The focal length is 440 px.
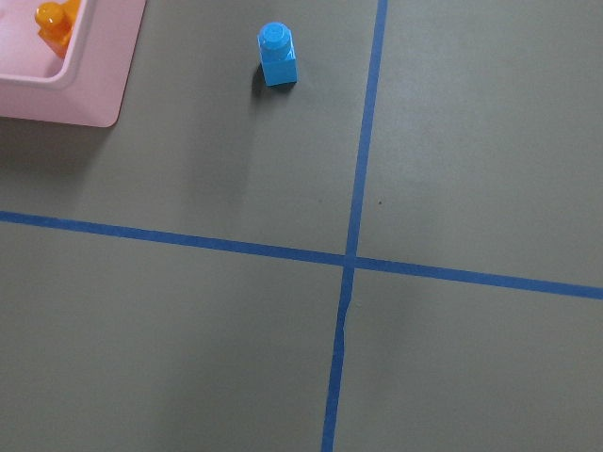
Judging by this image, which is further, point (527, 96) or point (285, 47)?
point (527, 96)

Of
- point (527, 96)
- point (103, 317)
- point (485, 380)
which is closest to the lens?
point (485, 380)

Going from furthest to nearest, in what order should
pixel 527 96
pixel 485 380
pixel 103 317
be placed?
pixel 527 96 > pixel 103 317 > pixel 485 380

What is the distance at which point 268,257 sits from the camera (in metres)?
0.389

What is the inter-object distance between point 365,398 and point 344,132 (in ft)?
0.780

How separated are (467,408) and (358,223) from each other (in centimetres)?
17.7

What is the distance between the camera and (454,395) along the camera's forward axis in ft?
1.175

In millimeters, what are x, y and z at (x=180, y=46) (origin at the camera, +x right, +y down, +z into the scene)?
(-124, -180, 440)

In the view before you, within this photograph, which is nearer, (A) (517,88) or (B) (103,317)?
(B) (103,317)

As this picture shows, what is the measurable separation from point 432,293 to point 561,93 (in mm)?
229

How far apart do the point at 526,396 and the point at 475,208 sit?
0.531ft

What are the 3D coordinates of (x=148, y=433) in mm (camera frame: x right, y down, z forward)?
(-128, 174, 361)

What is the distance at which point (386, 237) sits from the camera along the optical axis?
389 millimetres

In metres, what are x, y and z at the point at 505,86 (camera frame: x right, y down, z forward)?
(0.193, -0.132, 0.415)

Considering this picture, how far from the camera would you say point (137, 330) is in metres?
0.380

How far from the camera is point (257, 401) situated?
0.363m

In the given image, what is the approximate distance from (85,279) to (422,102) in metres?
0.352

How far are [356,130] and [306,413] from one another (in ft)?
0.839

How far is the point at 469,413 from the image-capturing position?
35.4 cm

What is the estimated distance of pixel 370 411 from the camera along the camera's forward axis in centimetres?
35.8

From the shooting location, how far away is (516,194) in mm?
392

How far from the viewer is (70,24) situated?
0.397 meters

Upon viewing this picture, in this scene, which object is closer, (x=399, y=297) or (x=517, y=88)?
(x=399, y=297)
